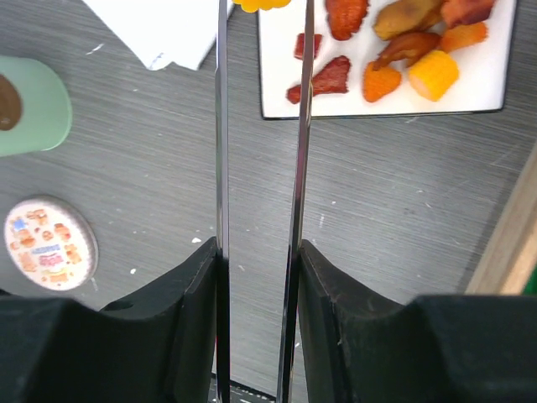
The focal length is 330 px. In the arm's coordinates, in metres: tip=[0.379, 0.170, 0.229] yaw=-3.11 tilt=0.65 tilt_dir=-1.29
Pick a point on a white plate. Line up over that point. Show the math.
White plate: pixel (480, 87)
Spot straight below the gripper: (298, 174)
Gap right in the image ~ 0.156 m
Gap up in the image ~ 0.083 m
Image right, in the arm's axes = (cos(yaw), sin(yaw)) = (cos(-3.11), sin(-3.11)) = (-1.000, -0.032)
Image up, in the arm's axes = (-sin(yaw), cos(yaw)) = (0.032, -1.000)
Move = gap right * image right + gap up * image up = 0.156 * (-1.000, -0.032) + 0.083 * (0.032, -1.000) = (-0.153, -0.088) m
Goal = tip + move = (0.379, 0.170) + (-0.153, -0.088) = (0.226, 0.082) m
Length of the move = sqrt((-0.153)**2 + (-0.088)**2) = 0.177 m
Lined up before the move (within 0.02 m)? 0.177 >= 0.02, so no
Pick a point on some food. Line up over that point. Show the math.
Food: pixel (411, 46)
Spot straight below the gripper: (298, 174)
Gap right in the image ~ 0.094 m
Gap up in the image ~ 0.115 m
Image right, in the arm's axes = (cos(yaw), sin(yaw)) = (cos(-3.11), sin(-3.11)) = (-1.000, -0.032)
Image up, in the arm's axes = (-sin(yaw), cos(yaw)) = (0.032, -1.000)
Move = gap right * image right + gap up * image up = 0.094 * (-1.000, -0.032) + 0.115 * (0.032, -1.000) = (-0.090, -0.118) m
Goal = tip + move = (0.379, 0.170) + (-0.090, -0.118) = (0.289, 0.052) m
Length of the move = sqrt((-0.090)**2 + (-0.118)**2) = 0.148 m
Lined up before the move (within 0.02 m)? 0.148 >= 0.02, so no
